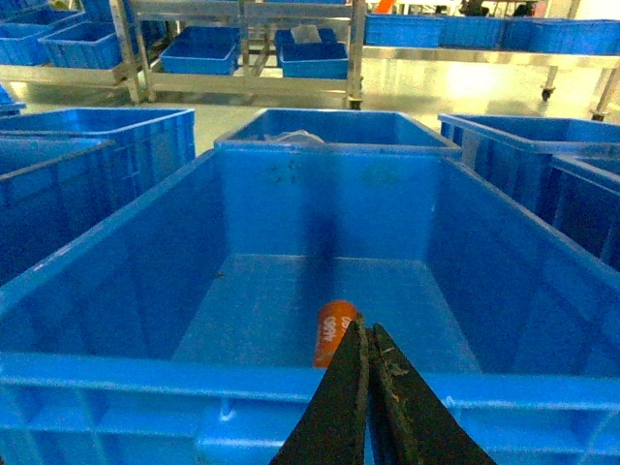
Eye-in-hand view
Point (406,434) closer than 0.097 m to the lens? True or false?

true

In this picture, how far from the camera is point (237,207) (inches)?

21.6 in

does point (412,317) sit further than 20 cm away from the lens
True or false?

true

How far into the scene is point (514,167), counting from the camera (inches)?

23.9 in

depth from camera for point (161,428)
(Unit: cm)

14.6 cm

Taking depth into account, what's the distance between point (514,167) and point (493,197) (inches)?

11.3 in

